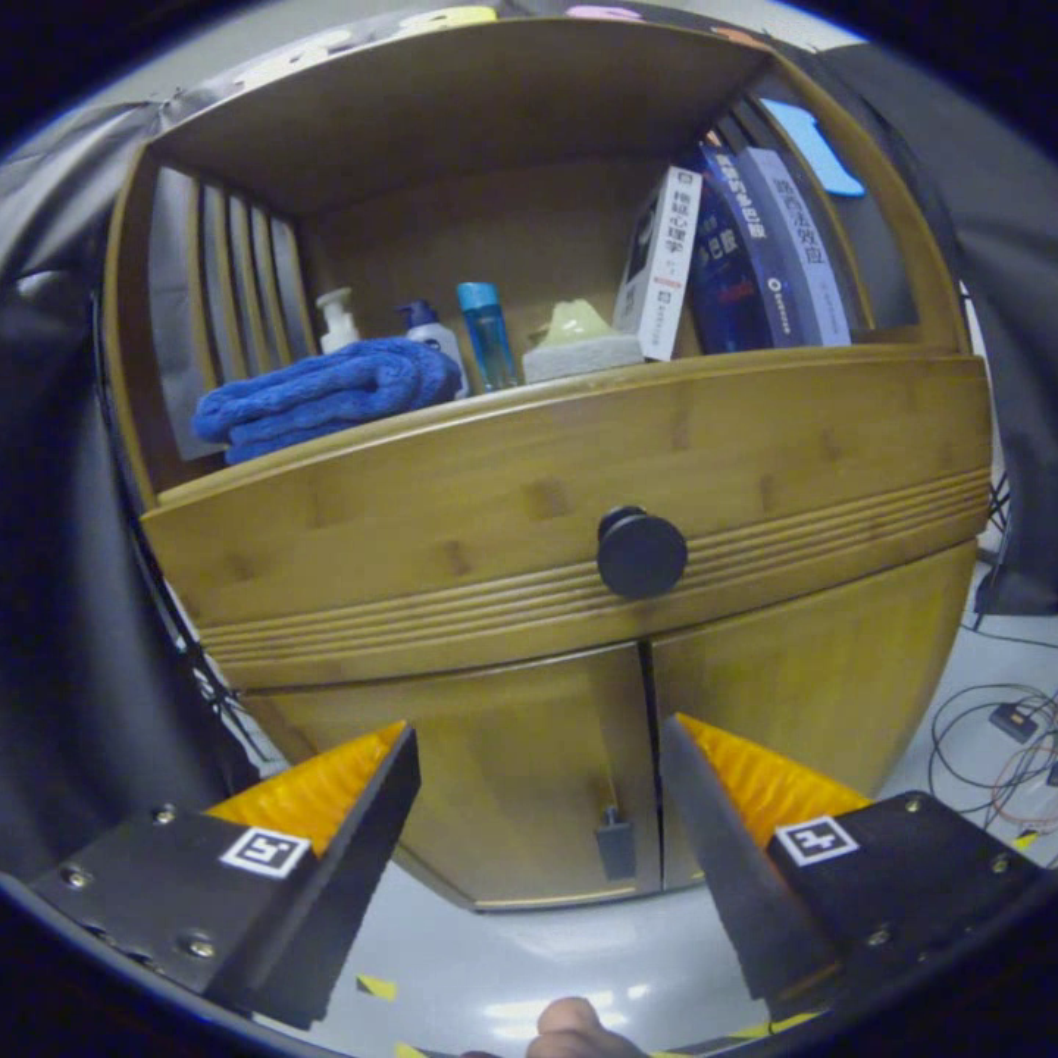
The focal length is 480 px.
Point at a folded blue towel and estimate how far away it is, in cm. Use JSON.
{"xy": [324, 396], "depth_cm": 25.9}
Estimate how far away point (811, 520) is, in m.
0.229
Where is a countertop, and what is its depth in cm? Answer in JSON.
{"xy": [617, 379], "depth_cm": 20.7}
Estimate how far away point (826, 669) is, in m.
0.277
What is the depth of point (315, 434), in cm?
27.1
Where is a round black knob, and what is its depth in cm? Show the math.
Position in the image: (641, 551)
Opposite edges: (597, 553), (688, 553)
Size in the image = 688 − 597 = 91 px
True size ≈ 4.0 cm
Depth = focal length × true size / size in the image = 480 × 4.0 / 91 = 21.1 cm
